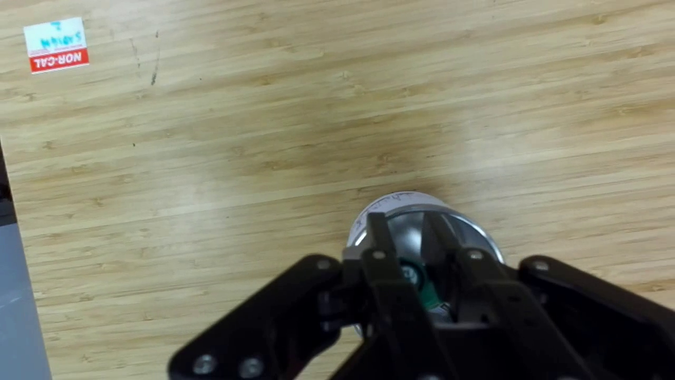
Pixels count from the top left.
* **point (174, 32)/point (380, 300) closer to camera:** point (380, 300)
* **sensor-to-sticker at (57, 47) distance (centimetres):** 29.9
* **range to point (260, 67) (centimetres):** 28.6
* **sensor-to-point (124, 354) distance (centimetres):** 31.7
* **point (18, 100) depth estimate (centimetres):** 30.5
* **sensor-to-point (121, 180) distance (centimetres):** 30.3
